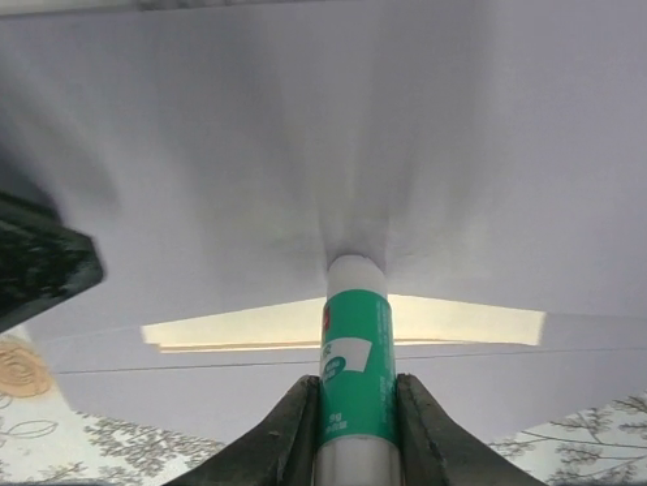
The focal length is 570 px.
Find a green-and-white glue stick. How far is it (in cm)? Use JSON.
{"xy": [358, 465], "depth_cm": 11.5}
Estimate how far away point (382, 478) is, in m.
0.114
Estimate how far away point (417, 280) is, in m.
0.174
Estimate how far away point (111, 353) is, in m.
0.192
